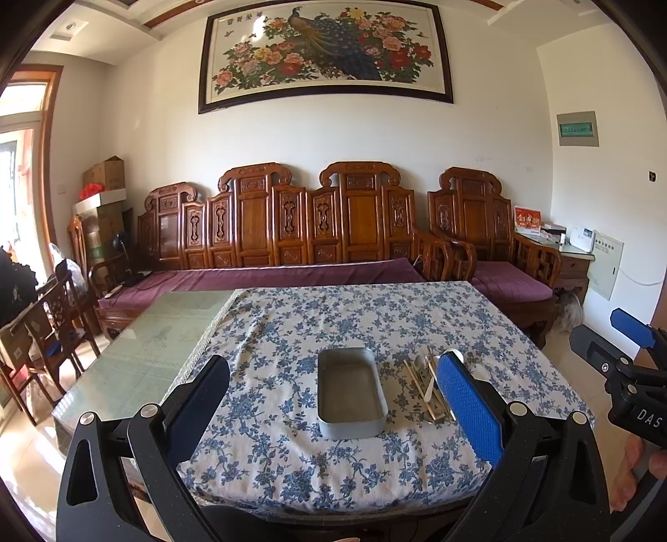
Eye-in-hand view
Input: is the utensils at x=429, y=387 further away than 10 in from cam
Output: yep
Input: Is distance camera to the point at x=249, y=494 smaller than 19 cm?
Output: nope
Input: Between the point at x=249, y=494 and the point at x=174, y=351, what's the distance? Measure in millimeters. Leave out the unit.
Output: 493
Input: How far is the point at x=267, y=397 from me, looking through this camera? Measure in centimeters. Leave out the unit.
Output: 49.4
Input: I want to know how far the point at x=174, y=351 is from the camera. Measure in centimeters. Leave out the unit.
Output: 62.5
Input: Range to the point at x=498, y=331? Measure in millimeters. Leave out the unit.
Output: 664
